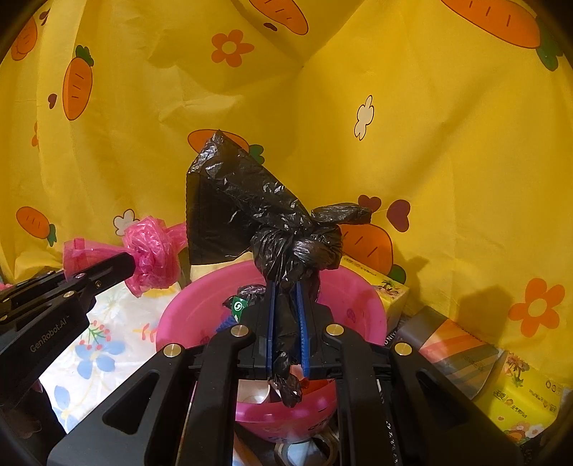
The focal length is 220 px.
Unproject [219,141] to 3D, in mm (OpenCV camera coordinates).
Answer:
(-43, -62, 134)

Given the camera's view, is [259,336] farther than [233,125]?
No

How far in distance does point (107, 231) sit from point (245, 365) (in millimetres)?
447

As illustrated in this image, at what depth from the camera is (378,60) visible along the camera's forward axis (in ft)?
0.73

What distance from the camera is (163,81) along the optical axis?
33.7cm

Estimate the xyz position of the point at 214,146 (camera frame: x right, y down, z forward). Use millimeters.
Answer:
(-46, -58, 133)

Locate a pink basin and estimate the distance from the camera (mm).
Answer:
(201, 305), 270 mm

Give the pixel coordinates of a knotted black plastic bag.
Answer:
(251, 207)

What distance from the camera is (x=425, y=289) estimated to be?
281 millimetres

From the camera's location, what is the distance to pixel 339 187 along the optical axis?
0.36 metres

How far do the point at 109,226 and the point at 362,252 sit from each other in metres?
0.50

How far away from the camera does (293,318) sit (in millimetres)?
99

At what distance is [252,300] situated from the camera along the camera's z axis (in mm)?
122

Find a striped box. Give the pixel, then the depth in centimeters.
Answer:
[454,344], 19.8 centimeters

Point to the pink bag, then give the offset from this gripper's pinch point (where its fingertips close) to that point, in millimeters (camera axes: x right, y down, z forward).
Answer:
(150, 251), offset (-98, -25, 9)

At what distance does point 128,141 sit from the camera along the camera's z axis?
1.092 feet

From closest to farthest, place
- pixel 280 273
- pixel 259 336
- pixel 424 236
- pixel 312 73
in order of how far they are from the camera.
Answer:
pixel 259 336, pixel 280 273, pixel 424 236, pixel 312 73

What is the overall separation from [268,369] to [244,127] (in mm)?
455

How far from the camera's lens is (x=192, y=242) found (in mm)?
146

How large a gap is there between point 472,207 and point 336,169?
9.34 inches

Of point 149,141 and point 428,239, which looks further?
point 149,141
